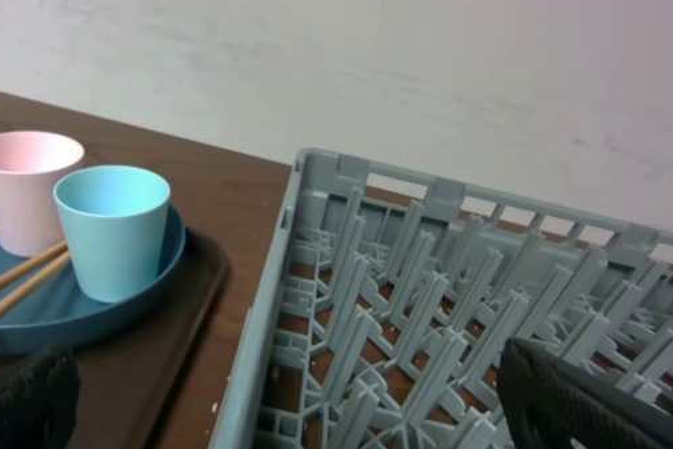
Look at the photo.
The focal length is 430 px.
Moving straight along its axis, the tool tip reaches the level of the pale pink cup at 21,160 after twenty-five centimetres.
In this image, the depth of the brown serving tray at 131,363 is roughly twenty-eight centimetres.
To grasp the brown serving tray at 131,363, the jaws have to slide left.
